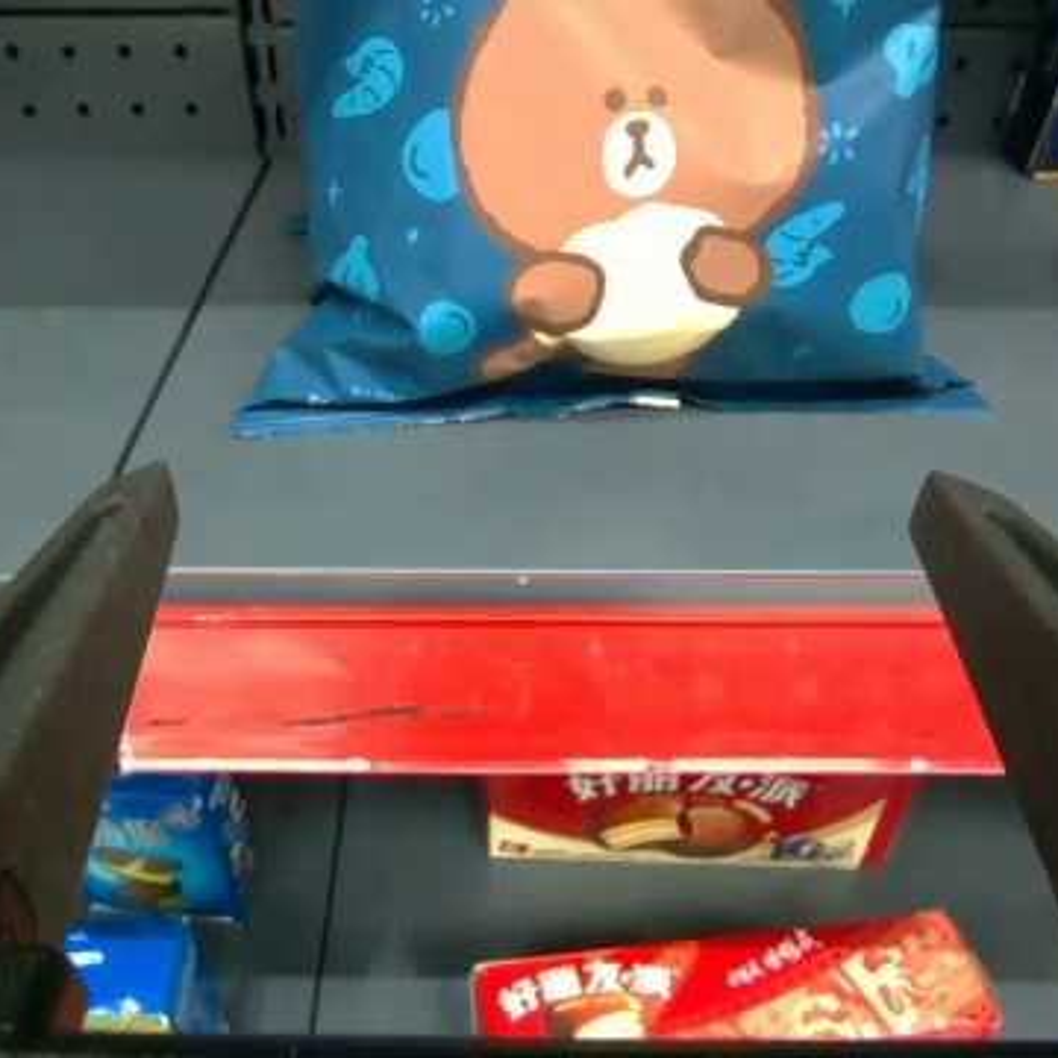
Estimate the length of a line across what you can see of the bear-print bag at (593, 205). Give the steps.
True size ≈ 17.3 cm
Opposite edges: (307, 218), (923, 191)
Apparent size = √((923 - 307)² + (218 - 191)²) = 617 px
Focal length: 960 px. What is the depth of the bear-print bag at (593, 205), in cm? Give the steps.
Distance = focal length × true size / apparent size = 960 × 17.3 / 617 = 26.9 cm
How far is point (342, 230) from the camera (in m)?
0.271
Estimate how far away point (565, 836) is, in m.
0.630
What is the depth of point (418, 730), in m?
0.243
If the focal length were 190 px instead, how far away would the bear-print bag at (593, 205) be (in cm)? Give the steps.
Distance = focal length × true size / apparent size = 190 × 17.3 / 617 = 5.3 cm
